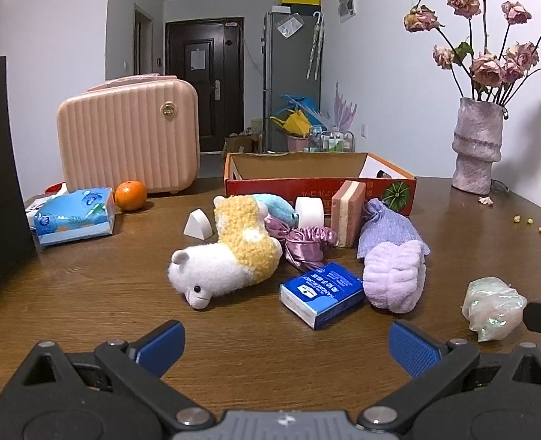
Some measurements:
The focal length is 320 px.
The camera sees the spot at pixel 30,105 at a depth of 224 cm.
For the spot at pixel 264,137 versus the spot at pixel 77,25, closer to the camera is the spot at pixel 77,25.
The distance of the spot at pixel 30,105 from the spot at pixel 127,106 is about 275 cm.
